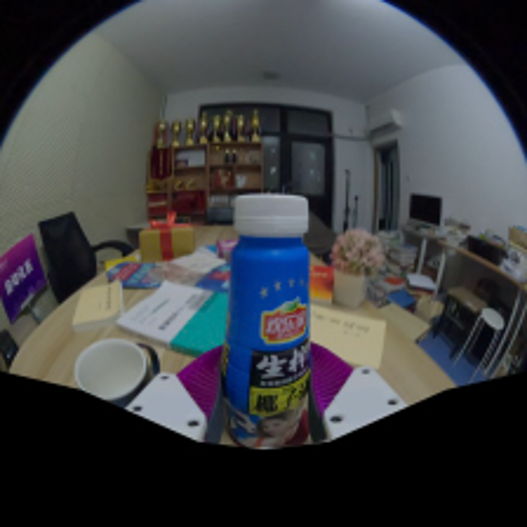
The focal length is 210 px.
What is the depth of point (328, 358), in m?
0.109
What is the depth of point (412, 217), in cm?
220.0
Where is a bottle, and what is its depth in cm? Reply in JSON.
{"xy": [267, 358], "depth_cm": 9.1}
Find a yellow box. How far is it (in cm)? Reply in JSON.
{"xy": [156, 243], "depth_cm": 66.3}
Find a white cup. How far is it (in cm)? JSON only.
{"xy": [111, 370], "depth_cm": 13.5}
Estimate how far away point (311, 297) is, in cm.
43.2
